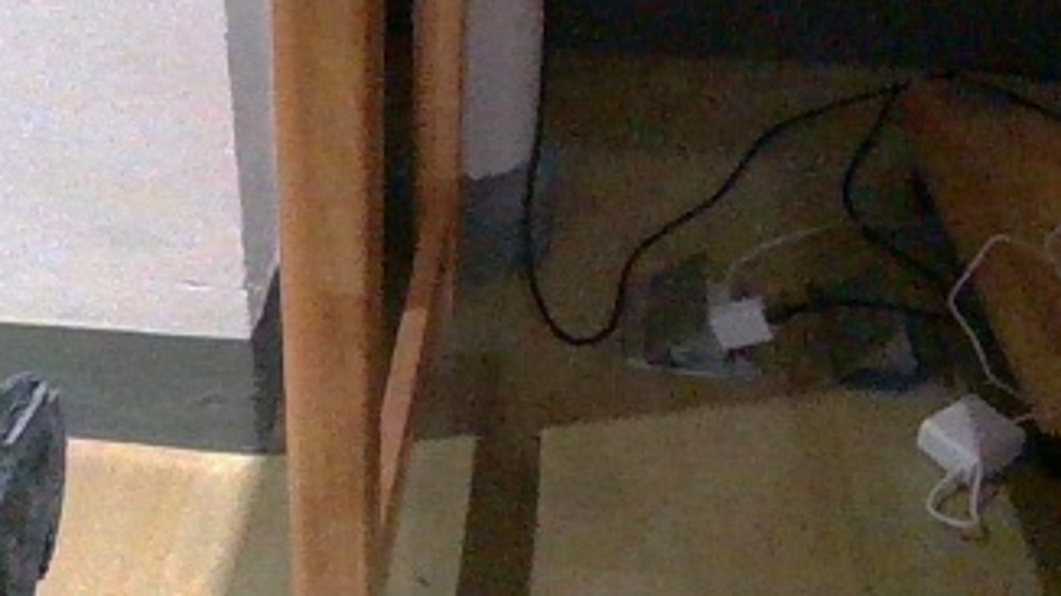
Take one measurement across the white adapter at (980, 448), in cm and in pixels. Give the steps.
Actual size ≈ 5.8 cm
Endpoints: (942, 410), (1001, 470)
Apparent size = sqrt((1001 - 942)^2 + (470 - 410)^2) = 84 px
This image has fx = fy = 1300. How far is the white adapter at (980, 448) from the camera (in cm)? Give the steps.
Distance = focal length * actual size / apparent size = 1300 * 5.8 / 84 = 89.8 cm
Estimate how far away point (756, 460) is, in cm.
97.1
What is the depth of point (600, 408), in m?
1.016
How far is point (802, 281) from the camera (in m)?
1.159
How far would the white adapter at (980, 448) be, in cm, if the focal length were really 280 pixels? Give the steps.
Distance = focal length * actual size / apparent size = 280 * 5.8 / 84 = 19.3 cm
